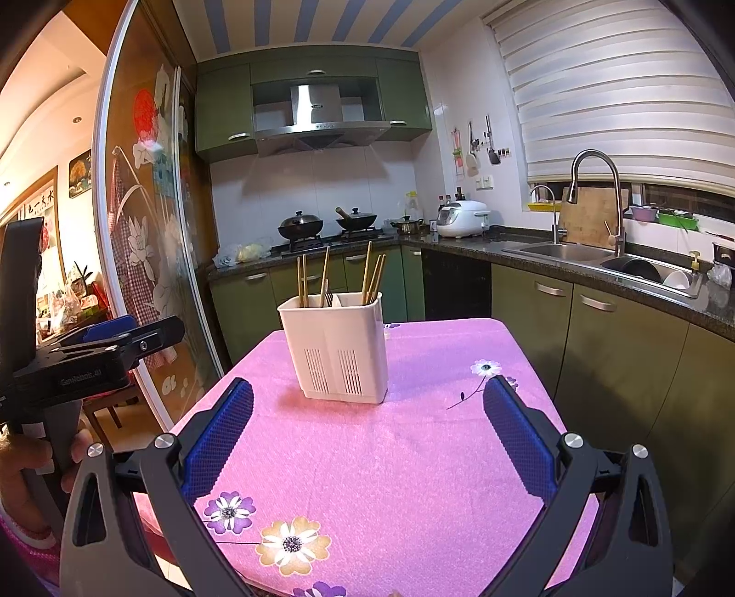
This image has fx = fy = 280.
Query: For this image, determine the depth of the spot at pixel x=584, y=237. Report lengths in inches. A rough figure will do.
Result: Depth: 40 in.
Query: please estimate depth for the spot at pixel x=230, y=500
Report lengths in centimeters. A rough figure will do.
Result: I'd say 24 cm.
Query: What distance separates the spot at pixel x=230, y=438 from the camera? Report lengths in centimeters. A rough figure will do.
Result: Estimated at 9 cm.
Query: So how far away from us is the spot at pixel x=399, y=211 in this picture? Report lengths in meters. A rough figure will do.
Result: The depth is 2.39 m.
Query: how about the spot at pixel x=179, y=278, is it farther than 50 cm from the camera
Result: yes
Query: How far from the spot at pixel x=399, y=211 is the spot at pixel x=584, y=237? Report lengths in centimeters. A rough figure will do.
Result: Somewhere around 164 cm.
